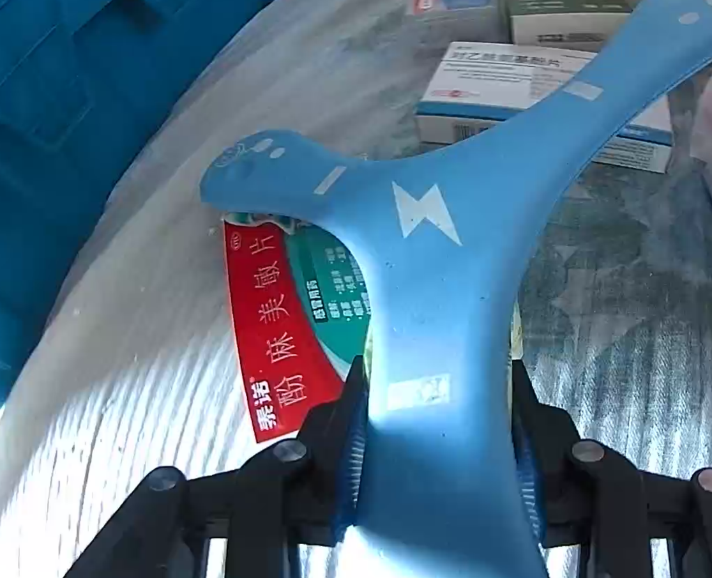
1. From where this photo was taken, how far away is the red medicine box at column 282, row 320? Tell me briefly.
Somewhere near 16.6 cm.
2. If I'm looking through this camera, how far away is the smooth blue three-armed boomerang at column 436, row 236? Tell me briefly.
Roughly 10.1 cm.
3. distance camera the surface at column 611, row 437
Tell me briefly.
Around 11.4 cm.
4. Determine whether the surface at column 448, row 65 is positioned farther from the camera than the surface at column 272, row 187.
yes
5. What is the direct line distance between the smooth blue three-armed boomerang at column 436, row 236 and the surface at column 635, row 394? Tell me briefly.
Just about 8.9 cm.
